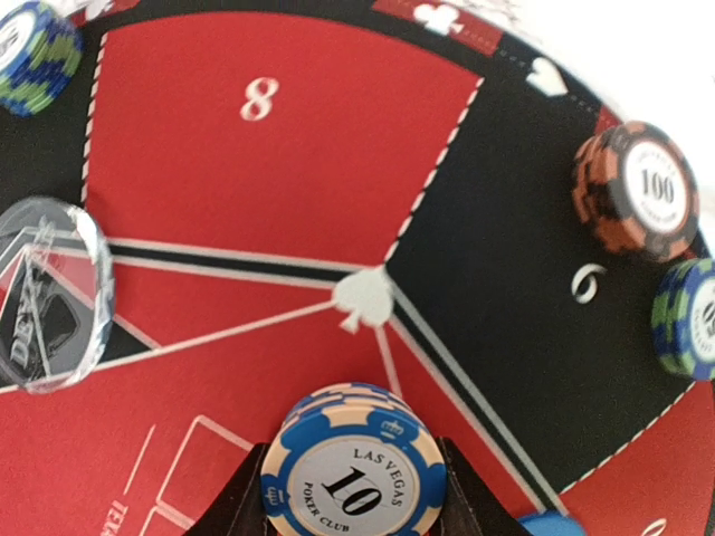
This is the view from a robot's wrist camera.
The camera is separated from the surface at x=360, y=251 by 10.0 centimeters.
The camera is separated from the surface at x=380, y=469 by 7.2 centimeters.
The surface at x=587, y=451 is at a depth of 9.5 centimeters.
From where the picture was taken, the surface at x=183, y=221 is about 10.0 centimeters away.
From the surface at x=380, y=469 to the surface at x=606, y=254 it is 9.1 centimeters.
